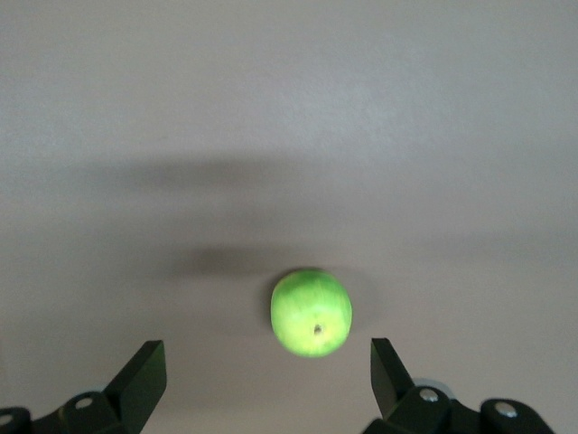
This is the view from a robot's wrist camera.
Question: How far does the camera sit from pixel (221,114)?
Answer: 33.2 cm

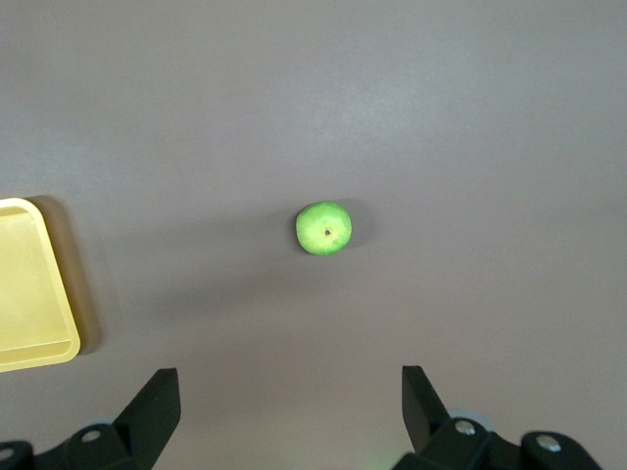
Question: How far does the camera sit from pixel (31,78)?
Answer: 53.2 cm

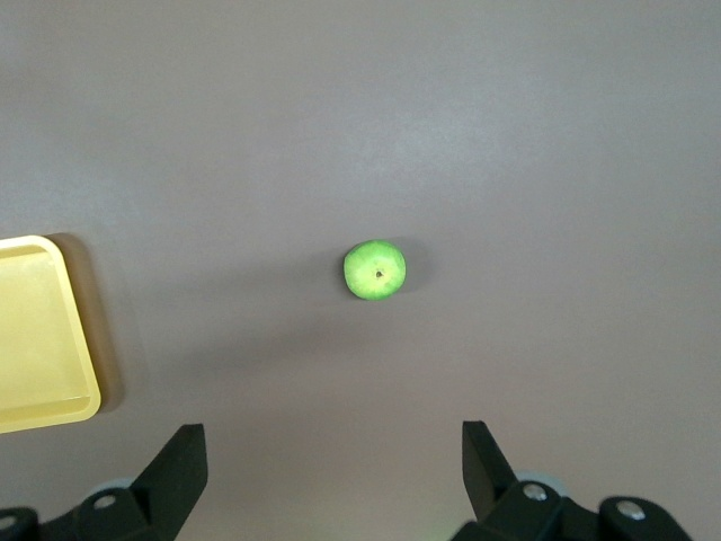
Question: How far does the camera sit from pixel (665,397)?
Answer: 62.6 cm

